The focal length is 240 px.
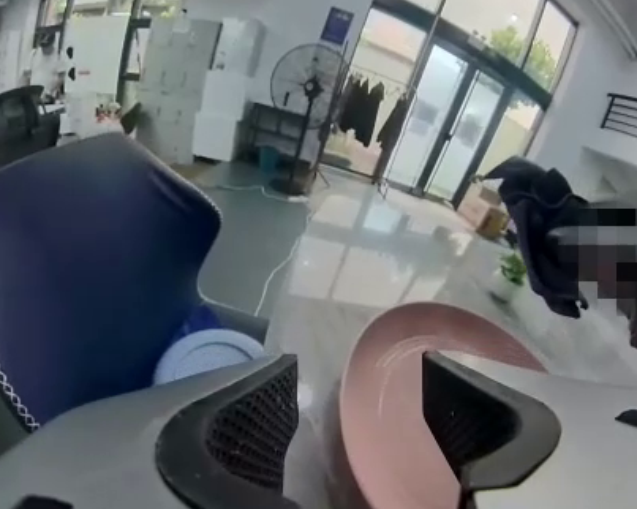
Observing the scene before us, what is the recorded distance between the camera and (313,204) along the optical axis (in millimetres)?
2282

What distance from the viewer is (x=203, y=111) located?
7.695 feet

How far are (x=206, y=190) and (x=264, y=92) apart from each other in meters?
1.549

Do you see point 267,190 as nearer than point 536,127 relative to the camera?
Yes

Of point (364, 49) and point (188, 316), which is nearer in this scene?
point (188, 316)

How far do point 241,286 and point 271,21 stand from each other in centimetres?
299.4

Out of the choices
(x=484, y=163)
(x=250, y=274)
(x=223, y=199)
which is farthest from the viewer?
(x=484, y=163)

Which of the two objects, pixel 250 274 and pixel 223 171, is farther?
pixel 223 171

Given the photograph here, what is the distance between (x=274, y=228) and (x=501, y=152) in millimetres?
4020

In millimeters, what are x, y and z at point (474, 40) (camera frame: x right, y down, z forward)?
(2135, -3095, 2203)

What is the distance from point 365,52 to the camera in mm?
2505

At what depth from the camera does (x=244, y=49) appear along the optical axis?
6.780ft

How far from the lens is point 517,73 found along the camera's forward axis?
2360mm

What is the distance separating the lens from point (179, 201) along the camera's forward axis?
15.81 inches

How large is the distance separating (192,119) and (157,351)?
2886mm

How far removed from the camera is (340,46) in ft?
7.458

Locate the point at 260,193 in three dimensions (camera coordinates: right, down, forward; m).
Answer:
(-0.547, -0.555, 2.172)

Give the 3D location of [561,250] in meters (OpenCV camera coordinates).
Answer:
(0.153, 0.000, 0.106)

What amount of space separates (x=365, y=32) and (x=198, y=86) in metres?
2.188

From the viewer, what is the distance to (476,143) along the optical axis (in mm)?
3122

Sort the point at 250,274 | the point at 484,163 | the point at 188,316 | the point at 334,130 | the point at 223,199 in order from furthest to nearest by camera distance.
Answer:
the point at 484,163, the point at 334,130, the point at 223,199, the point at 250,274, the point at 188,316

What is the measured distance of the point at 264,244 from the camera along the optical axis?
5.245 ft

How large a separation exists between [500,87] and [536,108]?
0.909 m
